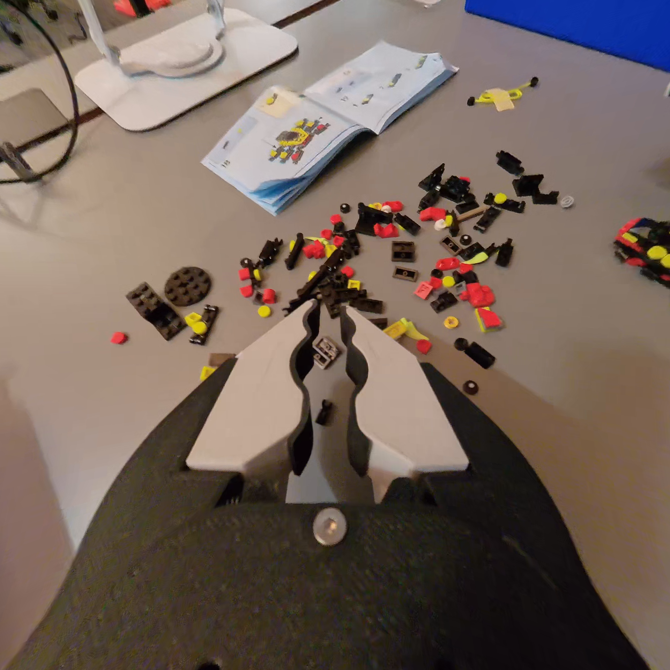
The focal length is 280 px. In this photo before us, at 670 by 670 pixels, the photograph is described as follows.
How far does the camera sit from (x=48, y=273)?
0.215 m

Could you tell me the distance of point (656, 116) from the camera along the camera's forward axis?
0.248 metres

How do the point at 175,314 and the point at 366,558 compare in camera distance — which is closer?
the point at 366,558

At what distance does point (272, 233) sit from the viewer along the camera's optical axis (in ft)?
0.720

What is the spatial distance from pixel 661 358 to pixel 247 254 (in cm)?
27.1

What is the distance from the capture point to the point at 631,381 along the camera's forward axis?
6.28 inches

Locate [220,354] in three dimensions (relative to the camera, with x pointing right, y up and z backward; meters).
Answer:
(-0.073, -0.012, -0.178)

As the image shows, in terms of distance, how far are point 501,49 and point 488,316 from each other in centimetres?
34.0

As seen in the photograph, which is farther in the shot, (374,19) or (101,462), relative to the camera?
(374,19)

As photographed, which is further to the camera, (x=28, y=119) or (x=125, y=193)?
(x=28, y=119)

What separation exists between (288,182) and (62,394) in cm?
21.3

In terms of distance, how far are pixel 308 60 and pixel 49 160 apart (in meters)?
0.289

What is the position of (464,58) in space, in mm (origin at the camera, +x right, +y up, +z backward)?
(140, 299, -304)

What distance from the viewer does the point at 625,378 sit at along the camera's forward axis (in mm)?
160

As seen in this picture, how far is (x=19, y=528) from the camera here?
0.147 meters

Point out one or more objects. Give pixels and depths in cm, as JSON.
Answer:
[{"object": "small grey plate", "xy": [326, 352], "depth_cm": 17.5}, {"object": "open blue instruction booklet", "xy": [326, 123], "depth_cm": 23.9}, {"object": "grey table", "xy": [109, 224], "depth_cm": 23.3}]

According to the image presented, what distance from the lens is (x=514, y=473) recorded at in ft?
0.206

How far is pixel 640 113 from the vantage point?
0.251m
